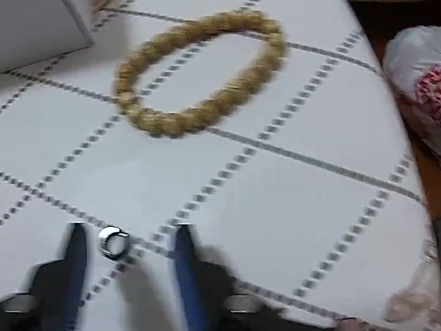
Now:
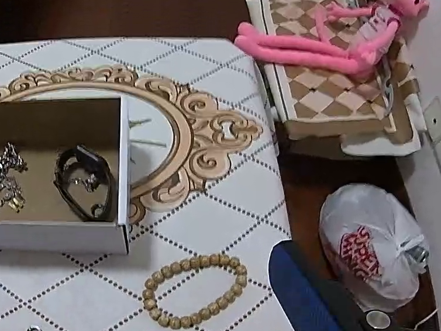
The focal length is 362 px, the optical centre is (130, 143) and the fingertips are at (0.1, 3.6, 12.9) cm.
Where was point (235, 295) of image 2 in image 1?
[273, 67]
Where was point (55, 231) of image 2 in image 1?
out of view
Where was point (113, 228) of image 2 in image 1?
out of view
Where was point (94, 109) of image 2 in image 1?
out of view
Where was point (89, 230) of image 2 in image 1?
out of view
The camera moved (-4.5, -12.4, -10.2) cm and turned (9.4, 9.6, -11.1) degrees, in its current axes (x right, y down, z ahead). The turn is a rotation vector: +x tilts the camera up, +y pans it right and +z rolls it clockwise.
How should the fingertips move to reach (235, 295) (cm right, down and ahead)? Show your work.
Match in image 1: (273, 67)
Lens distortion: too large to triangulate
Depth ≈ 27.4 cm
Right of the camera ≈ 8.8 cm
Down from the camera ≈ 12.7 cm
From the fingertips = (right, down, depth) - fingertips = (8.8, 12.7, 27.4) - (0.1, 3.6, 12.9) = (8.7, 9.1, 14.5) cm
Is that point where the fingertips would close? no
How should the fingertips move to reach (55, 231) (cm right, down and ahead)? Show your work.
Match in image 1: out of view, so can't triangulate
Depth ≈ 25.8 cm
Right of the camera ≈ -5.5 cm
Down from the camera ≈ 6.5 cm
From the fingertips = (right, down, depth) - fingertips = (-5.5, 6.5, 25.8) - (0.1, 3.6, 12.9) = (-5.6, 2.9, 12.9) cm
Is that point where the fingertips would close? no
